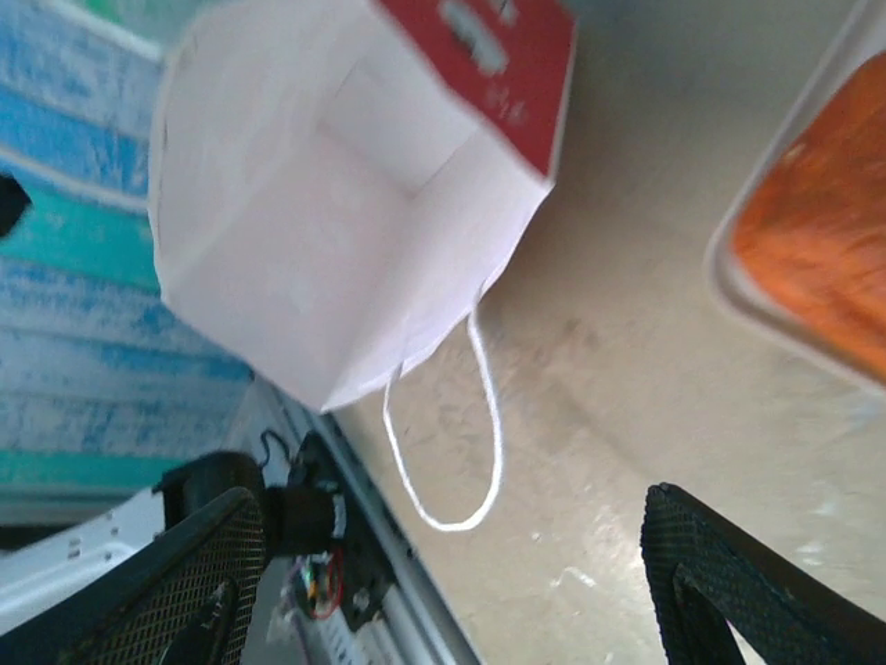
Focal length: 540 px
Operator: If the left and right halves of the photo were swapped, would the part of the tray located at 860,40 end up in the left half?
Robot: yes
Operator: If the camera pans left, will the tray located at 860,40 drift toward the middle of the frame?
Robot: no
